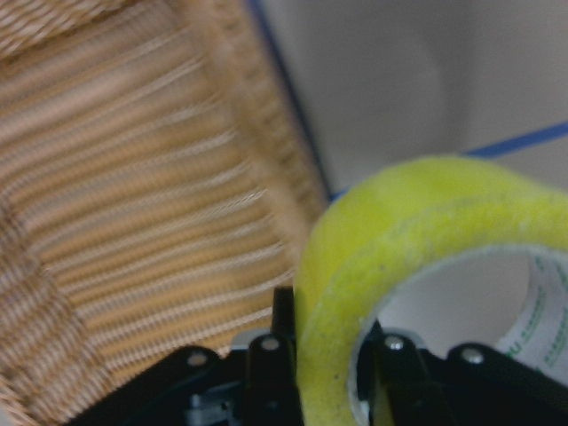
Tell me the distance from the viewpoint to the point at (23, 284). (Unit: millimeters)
about 296 millimeters
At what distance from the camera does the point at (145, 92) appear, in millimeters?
about 265 millimeters
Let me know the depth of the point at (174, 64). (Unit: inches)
about 10.2 inches
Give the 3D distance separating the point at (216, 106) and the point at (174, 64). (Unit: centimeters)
about 3.6 centimeters
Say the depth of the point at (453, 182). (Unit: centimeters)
about 11.6 centimeters
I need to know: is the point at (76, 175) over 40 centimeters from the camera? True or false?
false
